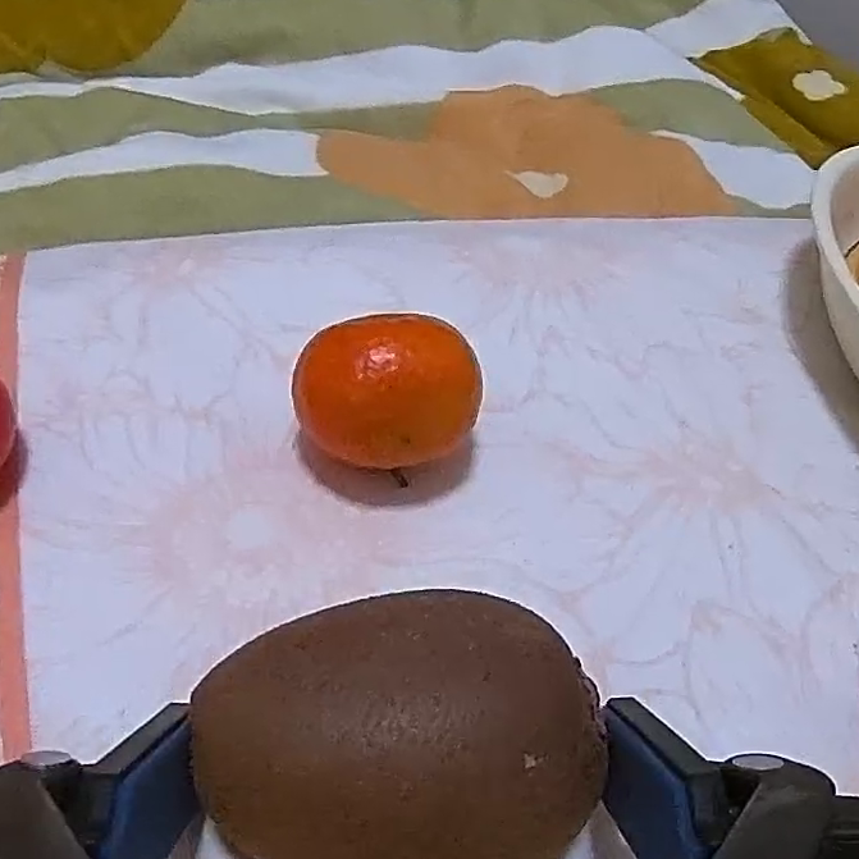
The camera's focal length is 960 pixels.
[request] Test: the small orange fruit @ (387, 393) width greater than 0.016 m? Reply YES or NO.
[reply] YES.
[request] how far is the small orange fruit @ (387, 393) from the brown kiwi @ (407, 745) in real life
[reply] ~0.081 m
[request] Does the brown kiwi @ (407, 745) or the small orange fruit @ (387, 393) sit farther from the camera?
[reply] The small orange fruit, it's more distant.
